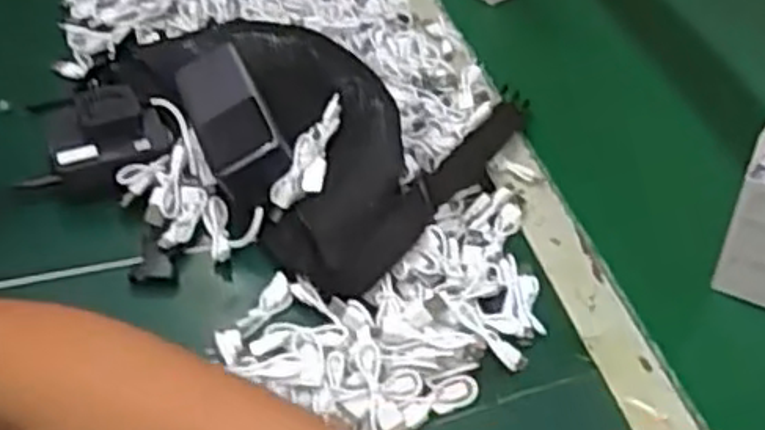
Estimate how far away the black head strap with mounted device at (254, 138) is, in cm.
68.5
